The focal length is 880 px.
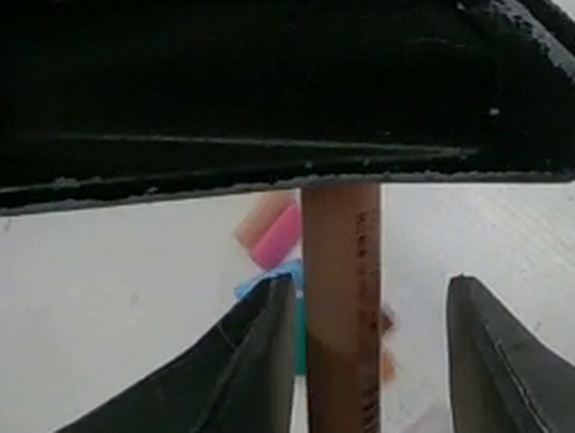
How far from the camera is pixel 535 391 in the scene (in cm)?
9.2

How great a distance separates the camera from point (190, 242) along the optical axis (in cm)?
41.0

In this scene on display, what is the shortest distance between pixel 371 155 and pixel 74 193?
0.109 feet

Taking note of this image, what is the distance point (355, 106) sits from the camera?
0.096 m

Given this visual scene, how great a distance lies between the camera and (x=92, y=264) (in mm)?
431

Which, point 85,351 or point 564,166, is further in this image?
point 85,351

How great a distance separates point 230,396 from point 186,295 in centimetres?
30.9

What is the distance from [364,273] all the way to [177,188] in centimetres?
2.9

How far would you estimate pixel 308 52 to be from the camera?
94mm

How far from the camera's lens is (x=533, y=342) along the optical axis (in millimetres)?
109

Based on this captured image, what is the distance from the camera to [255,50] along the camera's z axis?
94 mm

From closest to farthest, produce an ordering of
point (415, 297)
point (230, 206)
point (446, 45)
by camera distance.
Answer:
1. point (446, 45)
2. point (415, 297)
3. point (230, 206)

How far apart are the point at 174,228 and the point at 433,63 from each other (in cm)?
33.2

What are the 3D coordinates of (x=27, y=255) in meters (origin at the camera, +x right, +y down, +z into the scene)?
(-0.128, 0.019, 0.452)

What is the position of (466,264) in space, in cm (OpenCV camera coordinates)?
(7.1, 1.9, 34.5)

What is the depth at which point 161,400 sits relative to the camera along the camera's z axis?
0.307 ft

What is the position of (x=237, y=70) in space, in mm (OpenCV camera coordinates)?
(-5, -16, 96)

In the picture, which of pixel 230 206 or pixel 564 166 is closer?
pixel 564 166

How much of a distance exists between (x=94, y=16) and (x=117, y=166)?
0.017 m

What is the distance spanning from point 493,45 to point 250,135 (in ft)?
0.094

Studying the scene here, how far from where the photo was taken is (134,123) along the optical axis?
0.100 meters

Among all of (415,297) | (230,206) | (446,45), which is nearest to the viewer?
(446,45)

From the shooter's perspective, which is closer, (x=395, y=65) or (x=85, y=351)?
(x=395, y=65)
